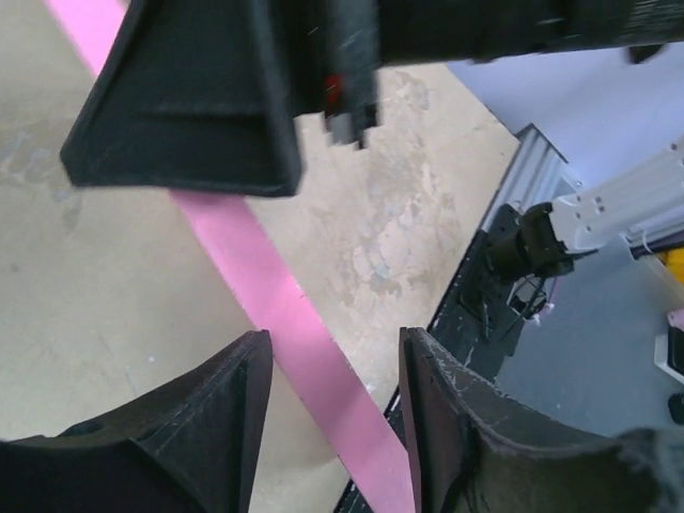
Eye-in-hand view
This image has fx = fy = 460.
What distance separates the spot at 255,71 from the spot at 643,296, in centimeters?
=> About 88.0cm, straight-line.
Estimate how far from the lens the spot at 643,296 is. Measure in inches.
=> Estimated at 31.1in.
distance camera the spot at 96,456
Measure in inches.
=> Close to 2.0in.
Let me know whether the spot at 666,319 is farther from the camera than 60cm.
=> yep
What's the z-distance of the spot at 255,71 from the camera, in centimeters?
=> It's about 12.5cm away.
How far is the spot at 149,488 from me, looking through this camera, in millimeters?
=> 62mm, roughly.
